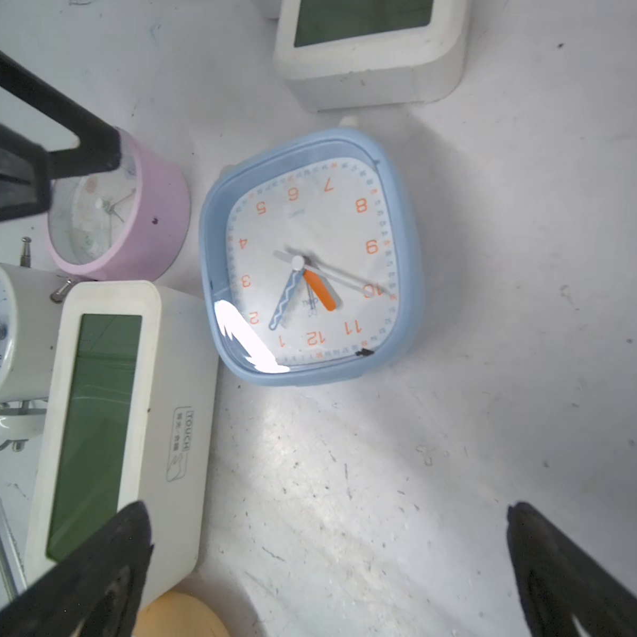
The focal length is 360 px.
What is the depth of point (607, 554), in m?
0.129
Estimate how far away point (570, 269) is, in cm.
14.5
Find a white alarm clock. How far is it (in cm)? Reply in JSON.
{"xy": [358, 54], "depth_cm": 16.1}
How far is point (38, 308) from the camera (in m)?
0.192
